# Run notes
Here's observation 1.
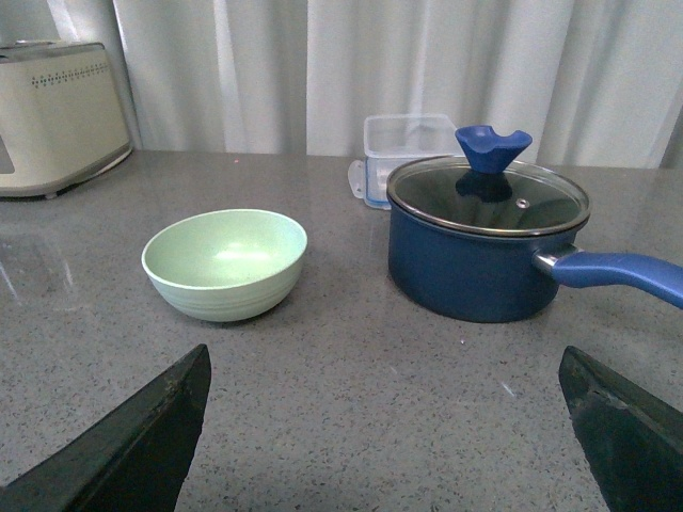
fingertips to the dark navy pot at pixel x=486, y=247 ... 0.23 m
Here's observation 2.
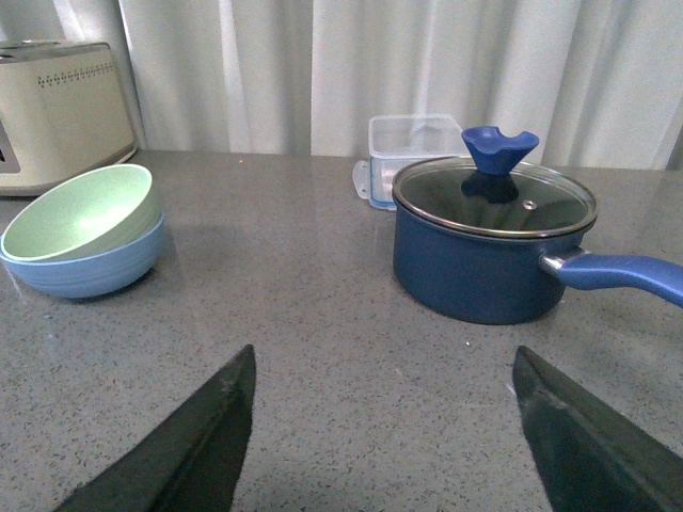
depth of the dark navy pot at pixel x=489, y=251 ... 0.31 m
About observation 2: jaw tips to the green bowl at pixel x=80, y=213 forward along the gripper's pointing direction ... 0.31 m
